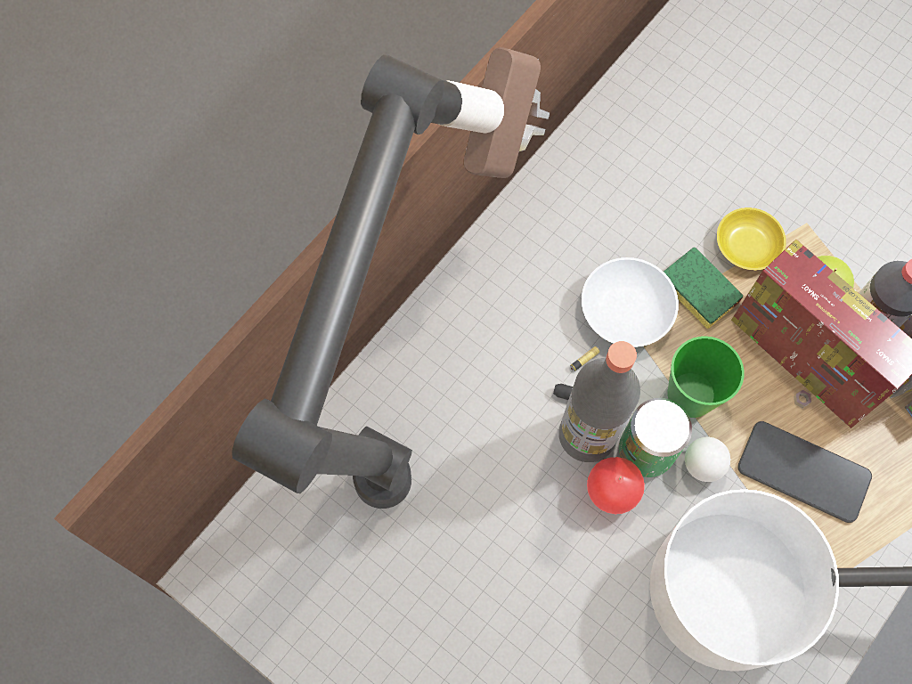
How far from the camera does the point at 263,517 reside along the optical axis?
1433mm

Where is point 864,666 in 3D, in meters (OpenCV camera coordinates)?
(0.772, 0.614, 2.148)

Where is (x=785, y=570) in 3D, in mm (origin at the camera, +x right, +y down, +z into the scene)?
(410, 284, 1413)

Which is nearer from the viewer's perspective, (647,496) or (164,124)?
(647,496)

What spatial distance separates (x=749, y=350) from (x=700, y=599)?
1.122 feet

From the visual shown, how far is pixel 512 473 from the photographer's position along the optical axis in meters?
1.457

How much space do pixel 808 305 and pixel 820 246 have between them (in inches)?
9.49

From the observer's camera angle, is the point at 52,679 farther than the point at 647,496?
Yes

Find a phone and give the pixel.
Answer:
(805, 471)

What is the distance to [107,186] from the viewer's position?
2490 millimetres

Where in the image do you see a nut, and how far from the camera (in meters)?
(805, 395), 1.493 meters

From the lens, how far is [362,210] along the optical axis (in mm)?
1001

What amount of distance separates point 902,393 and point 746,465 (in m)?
0.236

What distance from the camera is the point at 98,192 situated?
2484 mm

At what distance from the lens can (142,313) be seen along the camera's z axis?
2385mm

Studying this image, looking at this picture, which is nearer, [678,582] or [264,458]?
[264,458]

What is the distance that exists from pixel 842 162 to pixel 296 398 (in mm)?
1028

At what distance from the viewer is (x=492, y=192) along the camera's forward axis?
1749 mm

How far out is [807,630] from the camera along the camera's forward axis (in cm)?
134.3
